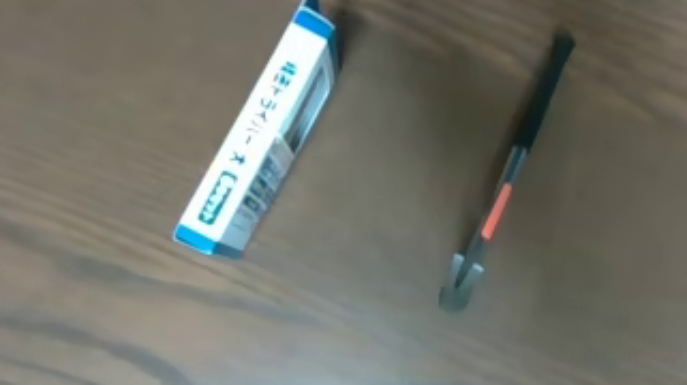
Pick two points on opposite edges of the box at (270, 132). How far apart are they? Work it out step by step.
Actual size: about 13.2 cm
Edge pixels: (204, 251), (331, 23)
Size in pixels = sqrt((331 - 204)^2 + (251 - 23)^2) = 261 px
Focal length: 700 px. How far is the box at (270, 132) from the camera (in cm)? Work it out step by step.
Depth = focal length * actual size / size in pixels = 700 * 13.2 / 261 = 35.4 cm
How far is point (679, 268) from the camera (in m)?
0.413
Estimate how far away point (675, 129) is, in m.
0.430
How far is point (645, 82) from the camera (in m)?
0.436
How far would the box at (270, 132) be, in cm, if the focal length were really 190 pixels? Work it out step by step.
Depth = focal length * actual size / size in pixels = 190 * 13.2 / 261 = 9.6 cm
